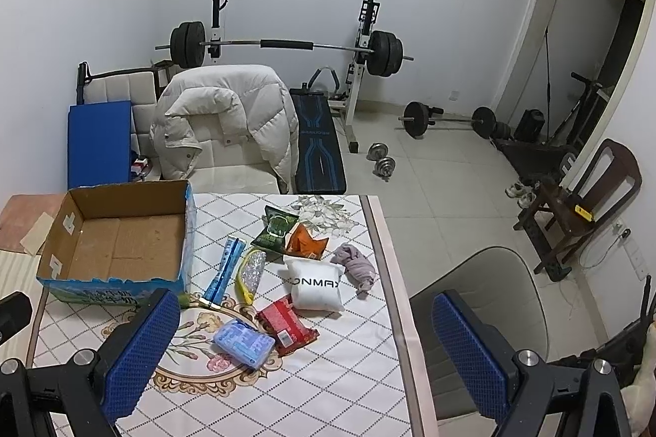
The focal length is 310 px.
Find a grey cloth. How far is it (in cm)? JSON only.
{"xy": [361, 269], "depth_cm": 62.2}
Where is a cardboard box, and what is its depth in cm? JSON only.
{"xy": [117, 242], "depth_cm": 61.4}
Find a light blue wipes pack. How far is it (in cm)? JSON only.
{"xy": [244, 343], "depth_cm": 48.3}
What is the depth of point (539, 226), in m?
1.740
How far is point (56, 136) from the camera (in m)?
0.889
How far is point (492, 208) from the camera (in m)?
1.858
